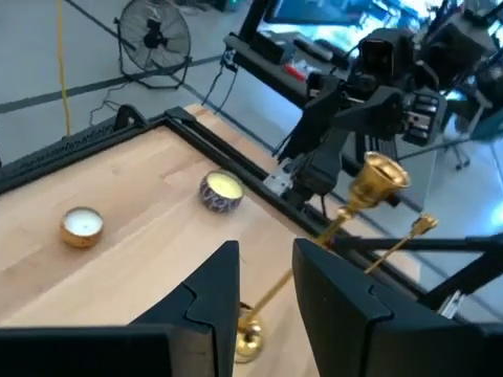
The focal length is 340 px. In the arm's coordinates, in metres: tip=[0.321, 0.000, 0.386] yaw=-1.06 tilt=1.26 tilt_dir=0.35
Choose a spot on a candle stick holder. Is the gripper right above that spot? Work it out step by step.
Candle stick holder: at (381, 178)
Going straight down, the gripper lands: below the image
Gap right in the image ≈ 0.093 m
Gap up in the image ≈ 0.095 m
Image right, in the arm's axes = (cos(yaw), sin(yaw)) = (cos(-1.06), sin(-1.06)) = (0.489, -0.872)
Image up, in the arm's axes = (-sin(yaw), cos(yaw)) = (0.872, 0.489)
Move = gap right · image right + gap up · image up = 0.093 · (0.489, -0.872) + 0.095 · (0.872, 0.489) = (0.128, -0.035) m
Target = tip + move = (0.321, 0.000) + (0.128, -0.035) = (0.449, -0.035) m
Distance to move = √(0.128² + (-0.035)²) = 0.133 m
Lined up (within 0.02 m)? 0.133 ≥ 0.02, so no
